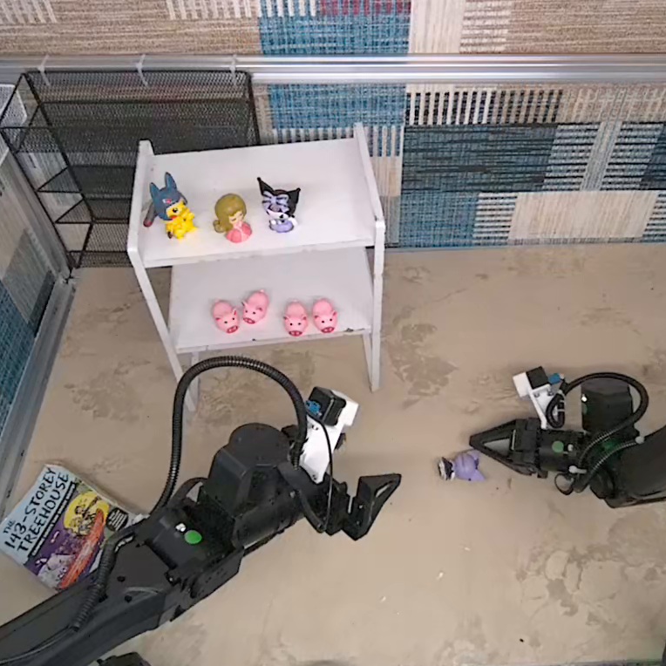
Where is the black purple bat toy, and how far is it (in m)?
(279, 204), 0.749 m
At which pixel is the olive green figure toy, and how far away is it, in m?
(230, 221), 0.762 m
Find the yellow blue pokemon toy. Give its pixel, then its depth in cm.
(168, 206), 75.1 cm
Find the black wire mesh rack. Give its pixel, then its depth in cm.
(85, 132), 105.8 cm
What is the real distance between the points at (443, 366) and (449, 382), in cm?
3.4
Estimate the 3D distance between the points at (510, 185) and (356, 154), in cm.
41.4
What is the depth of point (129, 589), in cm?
53.1
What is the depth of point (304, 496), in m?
0.680
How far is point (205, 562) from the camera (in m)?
0.574
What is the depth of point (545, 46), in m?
0.968
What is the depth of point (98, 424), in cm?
102.1
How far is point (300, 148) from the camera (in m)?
0.882
